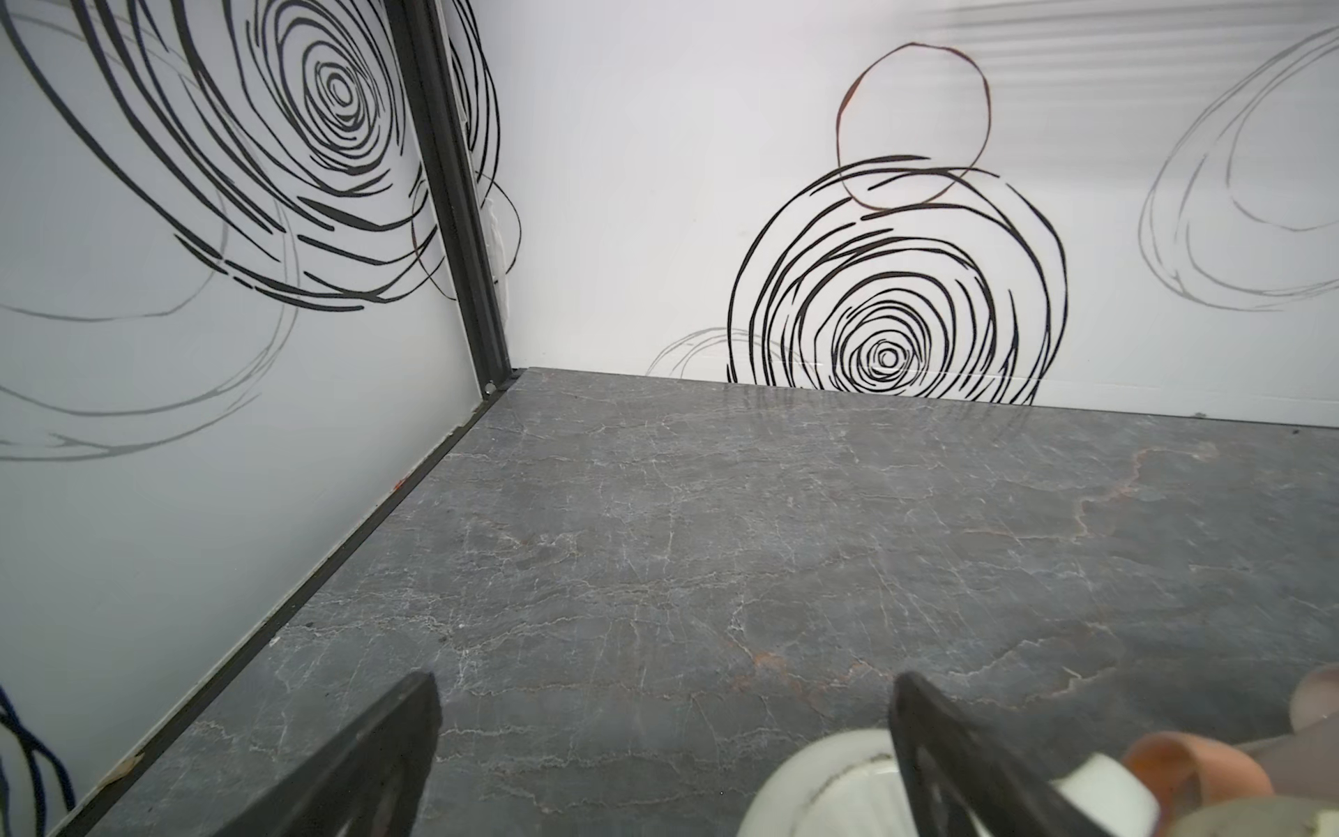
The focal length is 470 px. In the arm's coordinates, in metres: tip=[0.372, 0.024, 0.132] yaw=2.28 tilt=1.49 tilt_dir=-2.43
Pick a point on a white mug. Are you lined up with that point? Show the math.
White mug: pixel (834, 783)
Going straight down, the gripper lands: below the image
Gap right in the image: about 0.067 m
Gap up in the image: about 0.035 m
Image right, in the arm's axes = (cos(yaw), sin(yaw)) = (cos(2.28), sin(2.28)) = (-0.651, 0.759)
Image up, in the arm's axes = (-sin(yaw), cos(yaw)) = (-0.759, -0.651)
Move = gap right * image right + gap up * image up = 0.067 * (-0.651, 0.759) + 0.035 * (-0.759, -0.651) = (-0.070, 0.028) m
New position = tip + move = (0.372, 0.024) + (-0.070, 0.028) = (0.302, 0.052) m
Distance to move = sqrt((-0.070)^2 + 0.028^2) = 0.075 m
Lined up (within 0.02 m)? 0.075 >= 0.02, so no
